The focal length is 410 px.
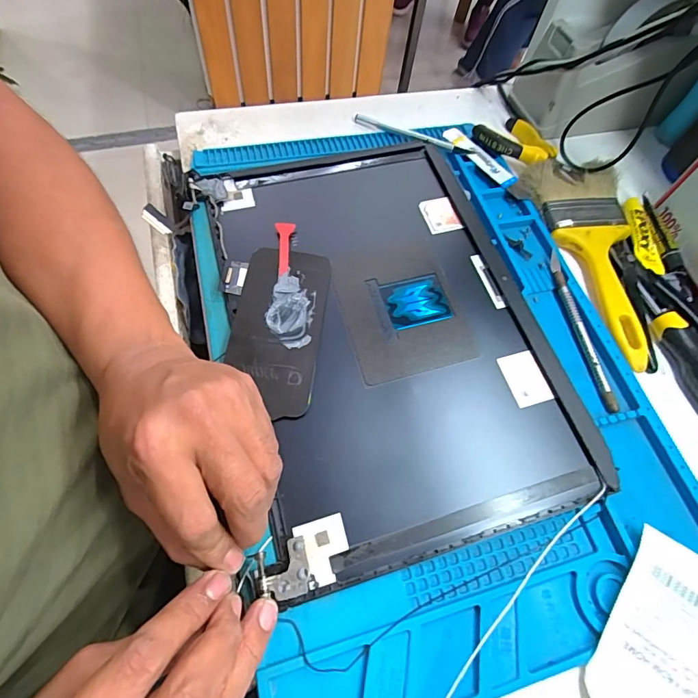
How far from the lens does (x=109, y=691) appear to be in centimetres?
16.5

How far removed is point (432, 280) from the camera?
1.165 feet

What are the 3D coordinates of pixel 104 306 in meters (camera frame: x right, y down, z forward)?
(-0.160, -0.028, 0.269)

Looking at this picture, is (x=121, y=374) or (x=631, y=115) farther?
(x=631, y=115)

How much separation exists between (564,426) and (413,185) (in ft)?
0.845

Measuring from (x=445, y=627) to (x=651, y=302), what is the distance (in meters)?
0.325

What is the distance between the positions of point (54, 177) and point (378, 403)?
279 millimetres

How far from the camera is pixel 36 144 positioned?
29.1cm

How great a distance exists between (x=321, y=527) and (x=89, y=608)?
0.520ft

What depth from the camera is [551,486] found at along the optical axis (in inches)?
11.19

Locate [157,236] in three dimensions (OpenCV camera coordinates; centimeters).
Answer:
(-18.3, -10.8, 39.5)

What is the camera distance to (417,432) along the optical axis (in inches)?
11.65

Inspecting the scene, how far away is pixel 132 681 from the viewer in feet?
0.557

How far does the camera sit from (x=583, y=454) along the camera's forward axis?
0.295m

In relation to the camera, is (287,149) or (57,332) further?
(287,149)

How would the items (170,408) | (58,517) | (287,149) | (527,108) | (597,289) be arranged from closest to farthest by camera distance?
(170,408) < (58,517) < (597,289) < (287,149) < (527,108)

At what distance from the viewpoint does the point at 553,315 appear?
0.359 meters

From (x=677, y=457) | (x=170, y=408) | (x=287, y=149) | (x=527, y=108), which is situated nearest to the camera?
(x=170, y=408)

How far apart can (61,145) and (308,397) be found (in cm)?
26.4

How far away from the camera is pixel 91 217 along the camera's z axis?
0.292m

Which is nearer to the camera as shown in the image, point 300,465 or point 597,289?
point 300,465

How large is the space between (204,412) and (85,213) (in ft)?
0.626

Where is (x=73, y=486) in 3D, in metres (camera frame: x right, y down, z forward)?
(-0.162, 0.081, 0.243)
